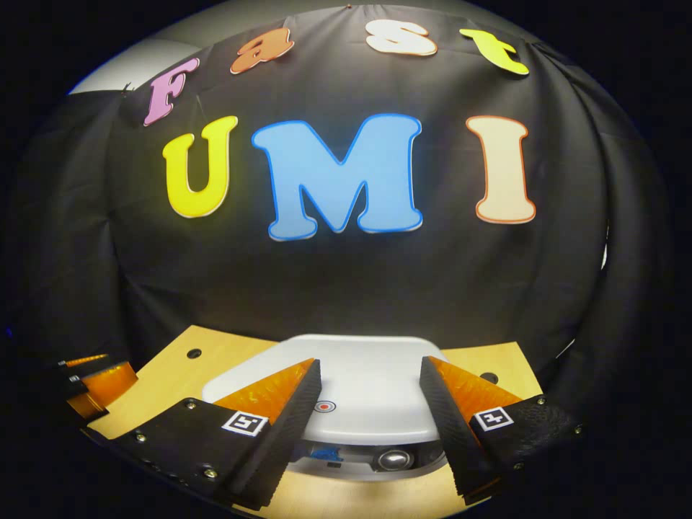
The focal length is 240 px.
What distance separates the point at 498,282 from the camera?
472 mm

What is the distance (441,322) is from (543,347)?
1.413 feet

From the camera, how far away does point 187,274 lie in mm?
575

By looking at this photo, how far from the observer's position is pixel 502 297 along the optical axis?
1.585ft

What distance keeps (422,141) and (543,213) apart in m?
0.354

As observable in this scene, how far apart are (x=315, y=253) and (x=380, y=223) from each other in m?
0.158

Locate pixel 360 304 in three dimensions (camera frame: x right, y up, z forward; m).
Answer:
(0.034, -0.121, 0.534)

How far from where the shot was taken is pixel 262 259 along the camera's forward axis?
0.523 m

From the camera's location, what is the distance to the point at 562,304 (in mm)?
442

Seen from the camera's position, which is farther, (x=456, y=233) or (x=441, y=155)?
(x=456, y=233)

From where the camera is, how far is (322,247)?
493 mm

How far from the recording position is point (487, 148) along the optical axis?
0.369 m

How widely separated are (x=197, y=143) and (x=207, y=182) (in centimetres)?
14.2

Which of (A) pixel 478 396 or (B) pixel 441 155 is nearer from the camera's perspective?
(A) pixel 478 396

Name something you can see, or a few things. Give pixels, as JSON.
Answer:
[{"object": "pop can", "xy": [394, 458]}, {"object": "bin lid", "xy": [360, 393]}]

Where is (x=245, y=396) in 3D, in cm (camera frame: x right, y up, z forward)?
(-5.4, -7.7, 9.0)

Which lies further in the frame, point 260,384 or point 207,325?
point 207,325

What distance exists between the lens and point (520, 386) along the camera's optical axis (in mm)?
363
